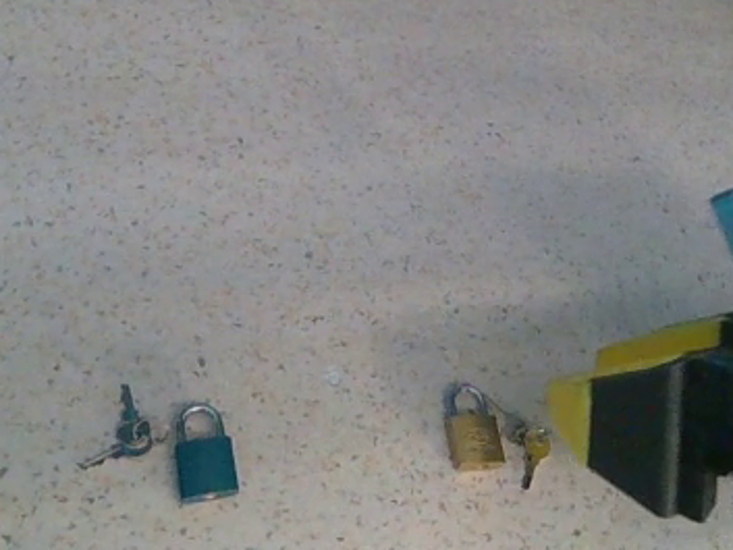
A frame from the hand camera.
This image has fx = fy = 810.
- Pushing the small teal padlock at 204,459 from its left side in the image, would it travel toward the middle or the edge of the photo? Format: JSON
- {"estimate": "the middle"}
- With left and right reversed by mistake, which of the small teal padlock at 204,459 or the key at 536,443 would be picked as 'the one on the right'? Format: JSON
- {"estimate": "the small teal padlock"}
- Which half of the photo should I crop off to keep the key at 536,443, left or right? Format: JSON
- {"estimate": "left"}
